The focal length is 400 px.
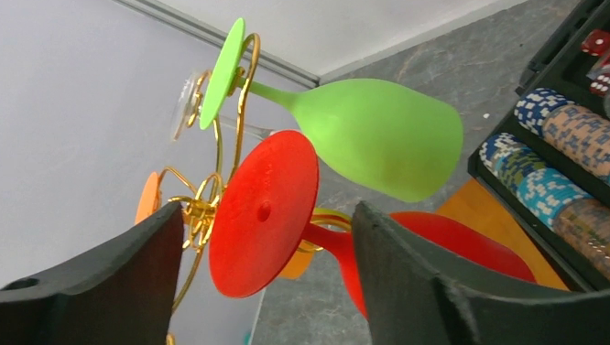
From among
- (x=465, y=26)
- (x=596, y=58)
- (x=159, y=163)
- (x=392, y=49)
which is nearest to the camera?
(x=596, y=58)

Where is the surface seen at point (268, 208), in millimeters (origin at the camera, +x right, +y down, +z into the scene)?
(-16, 15, 168)

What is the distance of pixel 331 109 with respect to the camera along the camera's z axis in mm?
259

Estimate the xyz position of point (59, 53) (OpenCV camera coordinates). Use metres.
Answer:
(-0.477, -0.232, 0.725)

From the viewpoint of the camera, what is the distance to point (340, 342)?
60.0 cm

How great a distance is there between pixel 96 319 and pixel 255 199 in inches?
4.26

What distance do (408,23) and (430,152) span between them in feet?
1.53

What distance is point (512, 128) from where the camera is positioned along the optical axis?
404mm

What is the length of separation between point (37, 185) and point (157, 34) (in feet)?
1.28

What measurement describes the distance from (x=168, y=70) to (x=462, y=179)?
0.63 meters

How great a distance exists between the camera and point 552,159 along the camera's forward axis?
0.36 metres

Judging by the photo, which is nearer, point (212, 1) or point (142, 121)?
point (212, 1)

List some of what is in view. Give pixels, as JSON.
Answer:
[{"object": "green wine glass", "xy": [371, 134]}, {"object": "red wine glass", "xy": [263, 190]}, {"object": "gold wine glass rack", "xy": [200, 210]}]

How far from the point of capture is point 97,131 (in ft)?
2.50

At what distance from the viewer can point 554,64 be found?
38.6 cm

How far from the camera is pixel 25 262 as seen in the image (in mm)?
700

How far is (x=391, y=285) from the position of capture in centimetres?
10.4

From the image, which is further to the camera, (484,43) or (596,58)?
(484,43)
